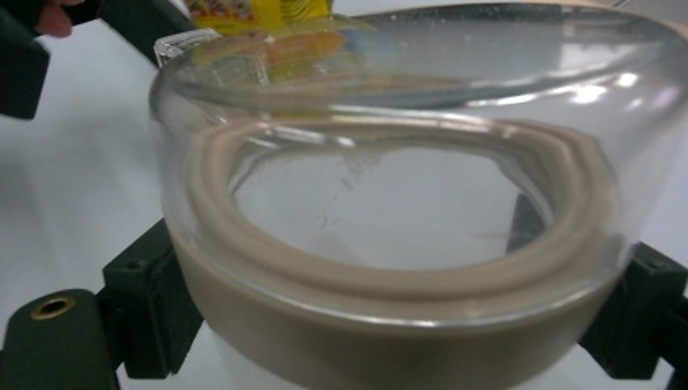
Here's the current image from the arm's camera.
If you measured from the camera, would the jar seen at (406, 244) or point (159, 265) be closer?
point (159, 265)
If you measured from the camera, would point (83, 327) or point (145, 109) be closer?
point (83, 327)
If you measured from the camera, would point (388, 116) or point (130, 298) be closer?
point (130, 298)
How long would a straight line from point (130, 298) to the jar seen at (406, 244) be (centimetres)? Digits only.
12.6
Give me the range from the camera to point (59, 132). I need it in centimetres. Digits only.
24.5
